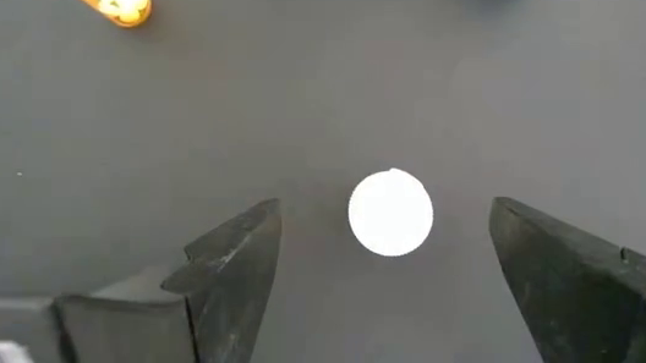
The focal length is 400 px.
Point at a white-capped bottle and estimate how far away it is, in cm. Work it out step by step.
Pixel: (390, 213)
Opposite edges: (371, 174), (410, 252)
Size in the image = sqrt((410 - 371)**2 + (252 - 174)**2) = 87 px
Actual size ~ 2.7 cm
Depth = focal length * actual size / size in the image = 400 * 2.7 / 87 = 12.4 cm
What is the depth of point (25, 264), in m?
0.179
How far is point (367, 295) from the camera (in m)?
0.182
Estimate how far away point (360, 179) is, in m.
0.187
